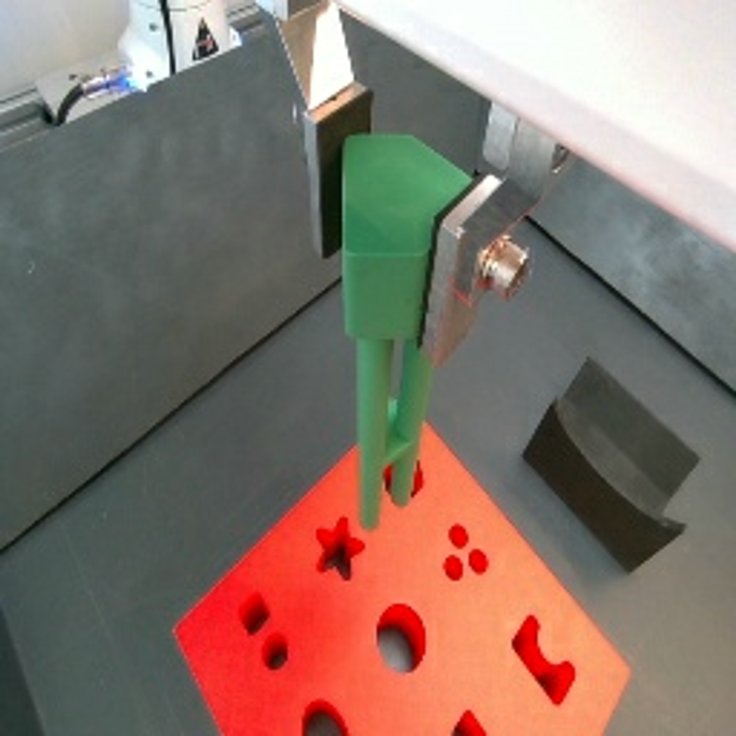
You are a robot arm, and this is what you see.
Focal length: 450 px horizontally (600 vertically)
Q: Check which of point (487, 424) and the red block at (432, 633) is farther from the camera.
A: point (487, 424)
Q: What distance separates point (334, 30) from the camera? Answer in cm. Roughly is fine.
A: 13 centimeters
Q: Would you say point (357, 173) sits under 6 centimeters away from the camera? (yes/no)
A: no
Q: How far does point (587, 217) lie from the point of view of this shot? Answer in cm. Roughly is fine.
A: 54 centimeters
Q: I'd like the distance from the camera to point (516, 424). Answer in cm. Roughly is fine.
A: 46 centimeters
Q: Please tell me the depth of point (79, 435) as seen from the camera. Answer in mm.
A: 373 millimeters
